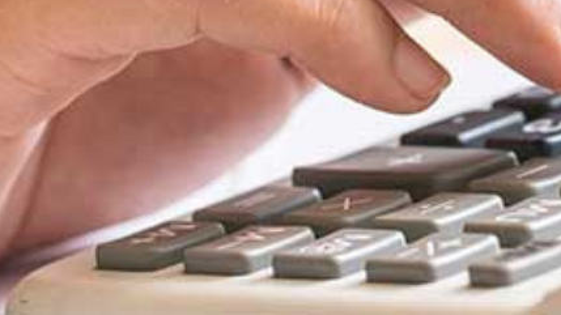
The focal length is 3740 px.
From one end to the other, the calculator key at column 403, row 169 is roughly 0.032 m.
